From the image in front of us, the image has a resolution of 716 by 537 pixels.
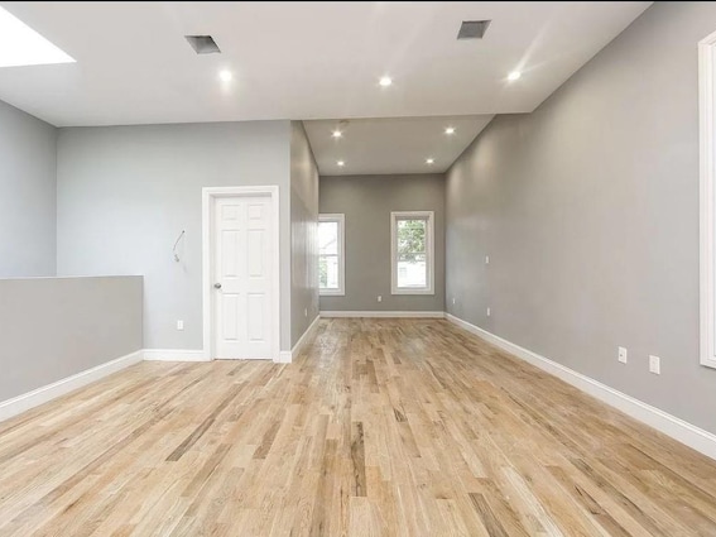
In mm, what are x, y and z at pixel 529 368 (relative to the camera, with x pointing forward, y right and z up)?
(3734, 1761, -1025)

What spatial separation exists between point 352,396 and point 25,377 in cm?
249

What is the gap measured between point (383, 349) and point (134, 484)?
336cm

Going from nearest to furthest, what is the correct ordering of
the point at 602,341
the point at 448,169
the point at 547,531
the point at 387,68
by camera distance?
the point at 547,531 → the point at 387,68 → the point at 602,341 → the point at 448,169

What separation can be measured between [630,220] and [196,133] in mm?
4249

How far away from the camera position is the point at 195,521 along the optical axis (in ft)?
4.78

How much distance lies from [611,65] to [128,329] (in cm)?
499

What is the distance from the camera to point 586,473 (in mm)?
1827

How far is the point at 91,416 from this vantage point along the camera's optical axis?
2528 mm

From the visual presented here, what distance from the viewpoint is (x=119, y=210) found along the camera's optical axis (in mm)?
4131

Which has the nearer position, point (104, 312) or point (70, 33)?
point (70, 33)

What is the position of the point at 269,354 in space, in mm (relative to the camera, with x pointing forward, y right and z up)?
(4159, -1032, -998)

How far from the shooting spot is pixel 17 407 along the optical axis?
256 cm

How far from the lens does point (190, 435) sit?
223cm

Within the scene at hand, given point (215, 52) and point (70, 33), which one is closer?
point (70, 33)

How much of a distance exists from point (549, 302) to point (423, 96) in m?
2.30

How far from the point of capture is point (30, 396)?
269cm

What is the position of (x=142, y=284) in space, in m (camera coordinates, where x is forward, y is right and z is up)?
(4.10, -2.50, -0.19)

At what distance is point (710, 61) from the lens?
1908 mm

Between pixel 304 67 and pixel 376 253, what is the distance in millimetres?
5493

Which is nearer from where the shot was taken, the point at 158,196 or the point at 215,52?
the point at 215,52

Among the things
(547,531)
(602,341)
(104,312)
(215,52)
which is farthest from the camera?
(104,312)

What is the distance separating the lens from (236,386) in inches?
127
